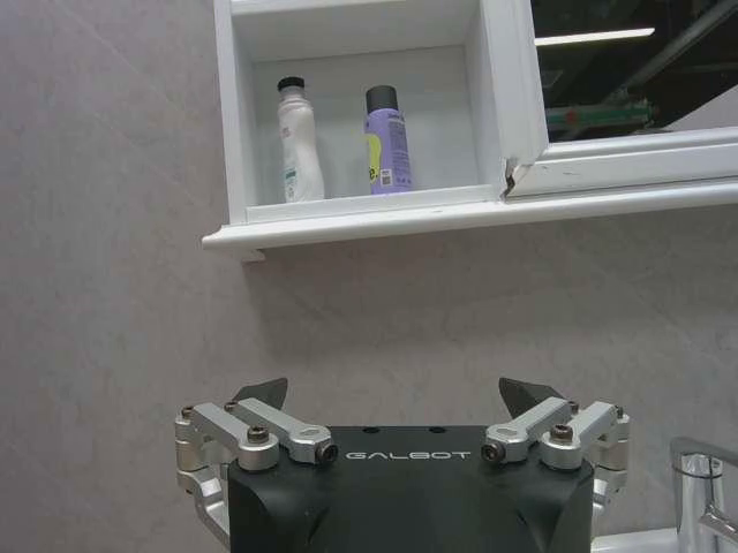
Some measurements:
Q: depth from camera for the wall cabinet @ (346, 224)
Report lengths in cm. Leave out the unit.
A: 43.5
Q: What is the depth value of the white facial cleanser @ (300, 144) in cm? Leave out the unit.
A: 49.0
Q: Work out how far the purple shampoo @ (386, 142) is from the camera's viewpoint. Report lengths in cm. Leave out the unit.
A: 47.4
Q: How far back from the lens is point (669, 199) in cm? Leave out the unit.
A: 44.3
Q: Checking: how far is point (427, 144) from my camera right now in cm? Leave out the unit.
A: 56.2
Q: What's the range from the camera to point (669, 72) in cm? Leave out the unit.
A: 50.4
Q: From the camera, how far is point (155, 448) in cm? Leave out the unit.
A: 54.4
